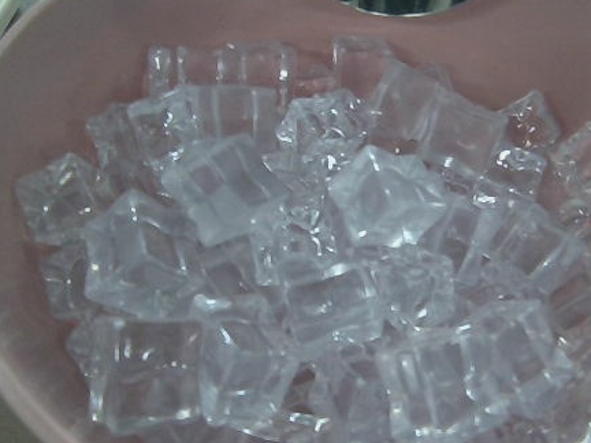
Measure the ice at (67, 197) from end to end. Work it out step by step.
Physical span ~ 2.3 cm
Opposite edges: (26, 220), (105, 177)
Apparent span = sqrt((105 - 26)**2 + (220 - 177)**2) = 90 px
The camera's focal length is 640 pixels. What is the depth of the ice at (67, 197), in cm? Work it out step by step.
Depth = focal length * physical span / apparent span = 640 * 2.3 / 90 = 16.4 cm
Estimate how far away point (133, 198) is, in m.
0.166
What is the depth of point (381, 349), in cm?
16.7
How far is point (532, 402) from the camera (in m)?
0.161
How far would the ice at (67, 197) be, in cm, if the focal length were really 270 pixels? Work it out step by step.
Depth = focal length * physical span / apparent span = 270 * 2.3 / 90 = 6.9 cm
